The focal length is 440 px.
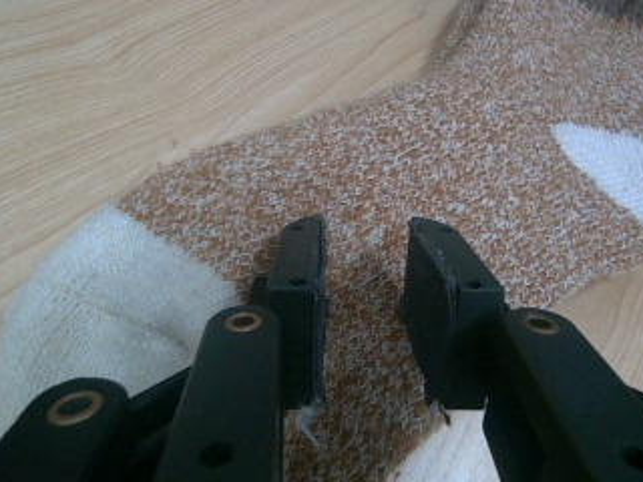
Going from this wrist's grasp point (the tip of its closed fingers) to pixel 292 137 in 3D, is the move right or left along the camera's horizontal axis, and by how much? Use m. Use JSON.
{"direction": "left", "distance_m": 0.020}

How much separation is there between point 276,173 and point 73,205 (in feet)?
0.197

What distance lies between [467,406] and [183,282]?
0.065 meters

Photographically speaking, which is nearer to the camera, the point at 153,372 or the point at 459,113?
the point at 153,372

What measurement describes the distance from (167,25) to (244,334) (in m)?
0.155

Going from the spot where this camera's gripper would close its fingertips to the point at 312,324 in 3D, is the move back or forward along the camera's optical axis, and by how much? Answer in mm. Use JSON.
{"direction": "back", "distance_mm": 35}

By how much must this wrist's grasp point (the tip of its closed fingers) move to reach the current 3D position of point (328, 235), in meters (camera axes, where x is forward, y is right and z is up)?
(0.005, -0.009, 0.009)

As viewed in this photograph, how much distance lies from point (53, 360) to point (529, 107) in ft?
0.582

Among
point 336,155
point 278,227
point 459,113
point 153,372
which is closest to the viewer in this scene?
point 153,372

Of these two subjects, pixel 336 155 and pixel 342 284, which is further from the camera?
pixel 336 155

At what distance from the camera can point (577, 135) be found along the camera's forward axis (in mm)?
169

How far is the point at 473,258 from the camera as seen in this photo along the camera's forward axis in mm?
86

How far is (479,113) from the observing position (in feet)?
0.538

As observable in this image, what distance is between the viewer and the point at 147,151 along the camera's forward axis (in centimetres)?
14.2

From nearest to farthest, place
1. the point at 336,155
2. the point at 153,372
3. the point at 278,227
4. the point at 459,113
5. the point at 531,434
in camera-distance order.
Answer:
the point at 531,434 < the point at 153,372 < the point at 278,227 < the point at 336,155 < the point at 459,113

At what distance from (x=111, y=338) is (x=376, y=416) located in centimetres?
5.9

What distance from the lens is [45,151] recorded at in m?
0.135

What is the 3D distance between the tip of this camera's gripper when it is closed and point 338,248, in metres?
0.009

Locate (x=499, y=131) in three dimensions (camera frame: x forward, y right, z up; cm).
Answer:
(16.2, 6.6, 4.1)

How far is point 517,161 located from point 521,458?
117mm

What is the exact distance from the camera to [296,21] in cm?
19.1

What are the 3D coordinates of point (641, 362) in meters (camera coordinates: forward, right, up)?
(0.136, 0.102, -0.039)

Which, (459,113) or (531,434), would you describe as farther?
(459,113)

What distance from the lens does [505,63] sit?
180 mm

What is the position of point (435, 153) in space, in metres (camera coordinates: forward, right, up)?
(0.147, 0.038, 0.030)

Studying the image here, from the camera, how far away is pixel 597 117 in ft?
0.576

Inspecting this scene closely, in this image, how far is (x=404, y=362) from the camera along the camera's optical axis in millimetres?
100
